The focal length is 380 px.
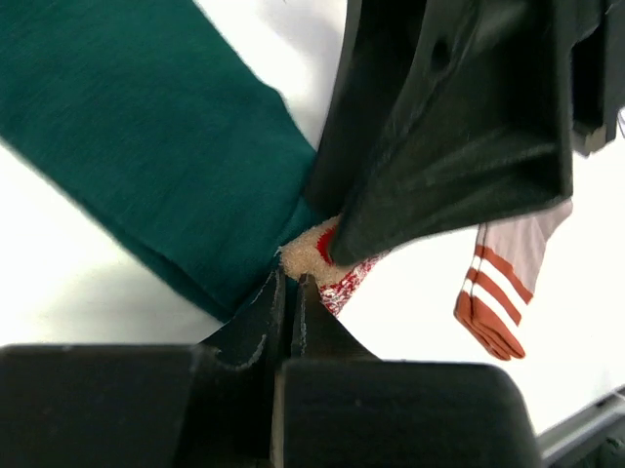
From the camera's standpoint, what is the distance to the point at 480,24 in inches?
3.20

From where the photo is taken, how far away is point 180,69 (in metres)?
0.14

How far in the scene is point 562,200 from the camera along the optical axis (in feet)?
0.39

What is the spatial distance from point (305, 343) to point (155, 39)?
12.1 cm

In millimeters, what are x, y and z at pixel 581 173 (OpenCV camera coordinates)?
(277, -65, 388)

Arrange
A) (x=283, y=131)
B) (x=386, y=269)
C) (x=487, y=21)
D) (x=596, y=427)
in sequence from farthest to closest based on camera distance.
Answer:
(x=596, y=427)
(x=386, y=269)
(x=283, y=131)
(x=487, y=21)

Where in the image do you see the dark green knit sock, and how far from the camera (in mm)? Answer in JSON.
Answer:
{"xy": [146, 127], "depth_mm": 133}

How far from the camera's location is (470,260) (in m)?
0.26

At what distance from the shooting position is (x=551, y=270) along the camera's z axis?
1.104ft

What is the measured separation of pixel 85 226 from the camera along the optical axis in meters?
0.12

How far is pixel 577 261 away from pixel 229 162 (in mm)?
373

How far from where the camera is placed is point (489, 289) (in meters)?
0.26

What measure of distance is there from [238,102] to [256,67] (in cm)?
2.2

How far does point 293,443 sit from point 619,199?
1.893 ft

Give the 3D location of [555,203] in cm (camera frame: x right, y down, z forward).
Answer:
(7.7, -1.0, 11.9)

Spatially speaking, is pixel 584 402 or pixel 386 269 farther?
pixel 584 402

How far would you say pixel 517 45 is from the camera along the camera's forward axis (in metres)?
0.09

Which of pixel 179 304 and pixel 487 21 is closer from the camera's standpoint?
pixel 487 21
